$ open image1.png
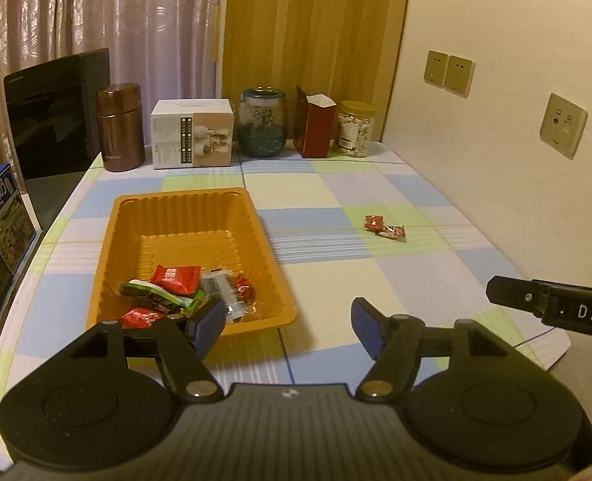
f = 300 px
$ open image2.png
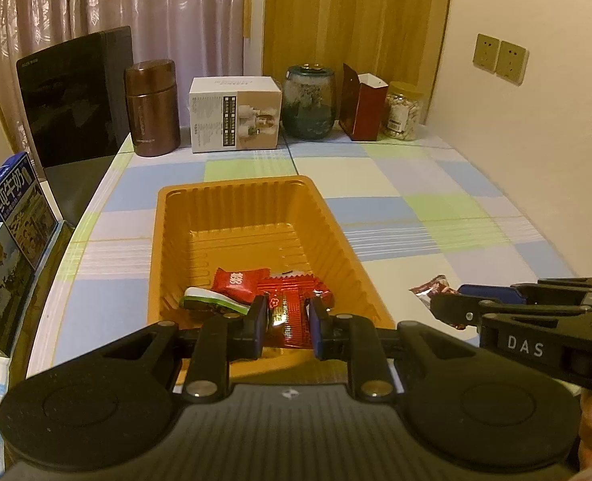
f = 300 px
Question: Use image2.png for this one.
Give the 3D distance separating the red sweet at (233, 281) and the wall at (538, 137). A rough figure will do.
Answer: They're about 644 mm apart.

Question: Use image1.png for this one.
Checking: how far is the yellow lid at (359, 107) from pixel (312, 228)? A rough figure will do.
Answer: It's about 415 mm.

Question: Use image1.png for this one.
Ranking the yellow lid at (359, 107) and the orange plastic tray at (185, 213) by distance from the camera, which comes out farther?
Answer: The yellow lid is deeper.

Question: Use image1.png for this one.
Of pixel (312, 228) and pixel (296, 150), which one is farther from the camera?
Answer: Probably pixel (296, 150).

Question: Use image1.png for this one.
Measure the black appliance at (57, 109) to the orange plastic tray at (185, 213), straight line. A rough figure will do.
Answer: Around 656 mm.

